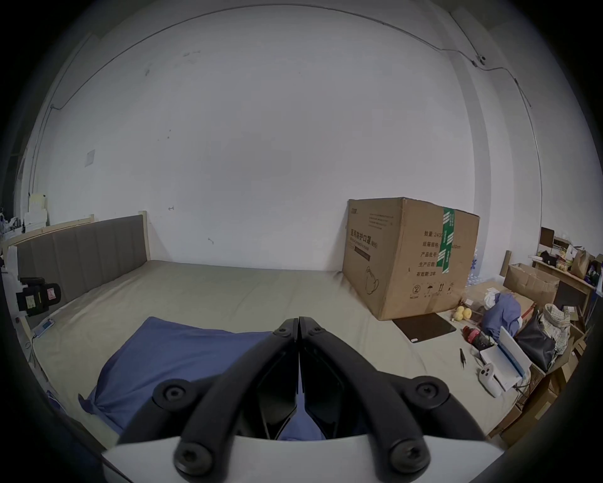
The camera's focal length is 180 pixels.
Q1. If I'm looking through this camera, how far away is point (268,324), in inches? Number only.
A1. 23.6

Q2. Estimate depth: point (202,265). Measure in inches. Number only.
A2. 43.9

Q3. How far from the camera would you say point (405,224) is, in inches? Number only.
A3. 22.6

